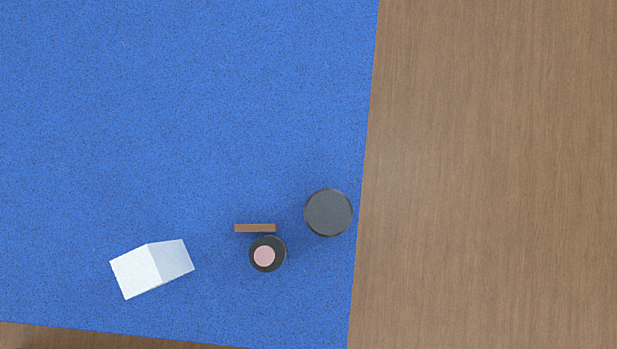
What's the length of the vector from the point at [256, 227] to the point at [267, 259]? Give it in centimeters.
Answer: 9.4
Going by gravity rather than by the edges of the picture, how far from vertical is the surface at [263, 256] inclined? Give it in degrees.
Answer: 90
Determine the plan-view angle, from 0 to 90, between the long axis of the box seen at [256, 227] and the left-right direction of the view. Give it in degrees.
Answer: 1
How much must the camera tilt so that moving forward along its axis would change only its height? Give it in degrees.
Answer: 6
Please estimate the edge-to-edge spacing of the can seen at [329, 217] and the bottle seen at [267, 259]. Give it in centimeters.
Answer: 4.8
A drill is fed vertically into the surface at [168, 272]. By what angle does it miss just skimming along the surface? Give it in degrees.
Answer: 0
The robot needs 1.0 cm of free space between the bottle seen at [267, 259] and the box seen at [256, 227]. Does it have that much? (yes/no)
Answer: No
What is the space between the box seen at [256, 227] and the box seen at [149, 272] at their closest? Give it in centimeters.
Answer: 9.2
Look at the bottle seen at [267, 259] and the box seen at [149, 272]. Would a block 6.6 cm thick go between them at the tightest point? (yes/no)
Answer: Yes
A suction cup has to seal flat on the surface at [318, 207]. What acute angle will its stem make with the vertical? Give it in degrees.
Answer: 0
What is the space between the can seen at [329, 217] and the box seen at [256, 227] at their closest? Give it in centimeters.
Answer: 4.8
